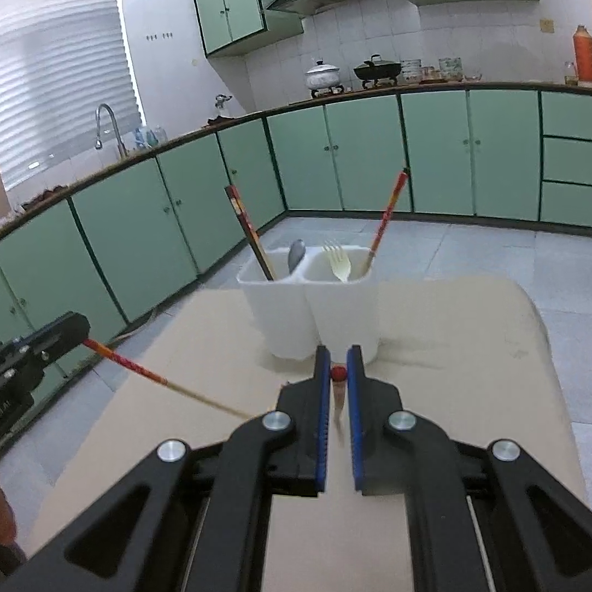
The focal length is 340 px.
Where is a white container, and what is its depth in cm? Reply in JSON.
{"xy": [280, 308], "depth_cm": 36.8}
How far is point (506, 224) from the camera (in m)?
1.64
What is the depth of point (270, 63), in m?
2.30
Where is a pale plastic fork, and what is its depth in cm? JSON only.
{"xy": [337, 258], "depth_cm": 39.0}
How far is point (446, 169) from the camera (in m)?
1.66
